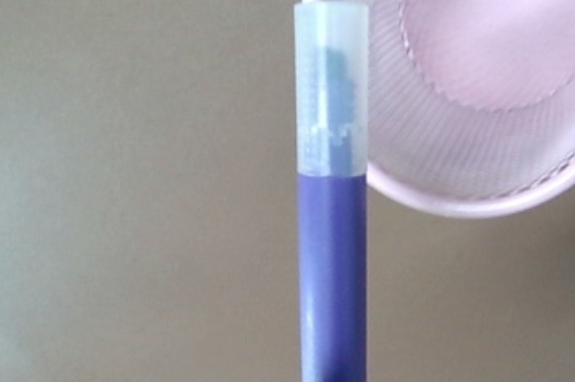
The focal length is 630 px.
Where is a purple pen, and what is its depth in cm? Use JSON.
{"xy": [329, 26], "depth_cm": 12.0}
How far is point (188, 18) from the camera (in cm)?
28.3
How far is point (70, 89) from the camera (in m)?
0.317
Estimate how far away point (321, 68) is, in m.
0.122
